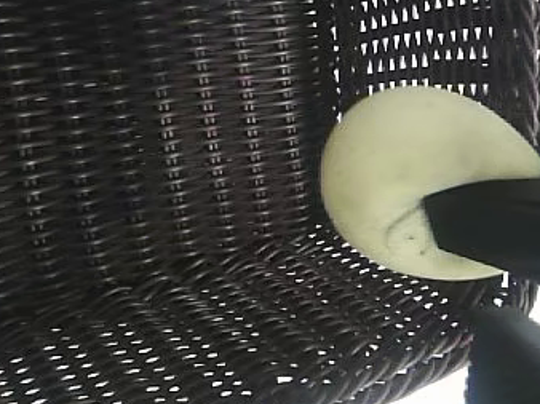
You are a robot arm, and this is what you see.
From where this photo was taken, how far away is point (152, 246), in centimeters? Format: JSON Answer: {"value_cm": 31.5}
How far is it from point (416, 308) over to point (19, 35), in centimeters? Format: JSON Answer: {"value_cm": 16.7}
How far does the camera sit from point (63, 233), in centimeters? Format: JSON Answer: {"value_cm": 28.7}
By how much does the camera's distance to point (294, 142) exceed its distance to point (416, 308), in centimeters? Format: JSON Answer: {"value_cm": 5.2}
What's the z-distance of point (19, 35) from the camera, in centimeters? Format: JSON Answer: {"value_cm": 27.0}
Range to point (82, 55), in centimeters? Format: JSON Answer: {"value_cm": 28.5}
